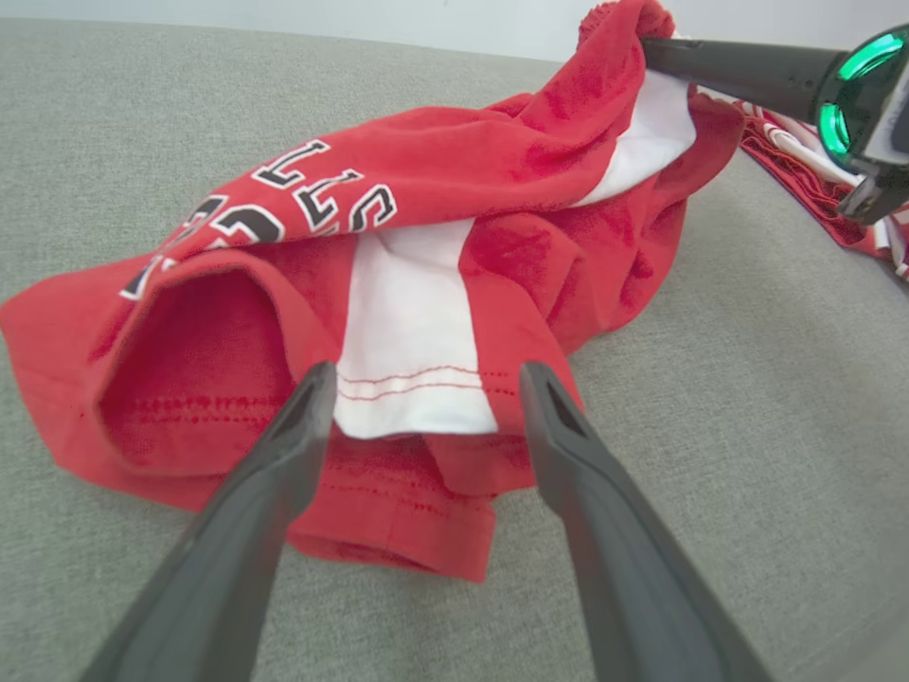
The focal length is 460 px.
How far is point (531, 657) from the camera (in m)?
0.126
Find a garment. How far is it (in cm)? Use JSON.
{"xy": [448, 240], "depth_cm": 13.5}
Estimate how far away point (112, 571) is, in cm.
11.1
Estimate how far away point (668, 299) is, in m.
0.213
